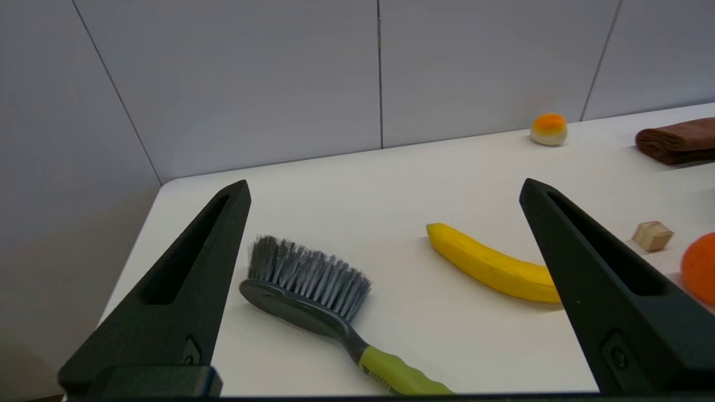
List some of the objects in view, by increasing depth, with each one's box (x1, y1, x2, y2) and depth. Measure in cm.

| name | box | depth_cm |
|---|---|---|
| green and gray brush | [240, 236, 452, 395] | 36.9 |
| yellow banana | [427, 223, 560, 303] | 38.5 |
| small wooden cube | [632, 221, 673, 252] | 42.2 |
| brown folded cloth | [636, 118, 715, 165] | 54.3 |
| orange and white ball | [531, 113, 568, 146] | 62.9 |

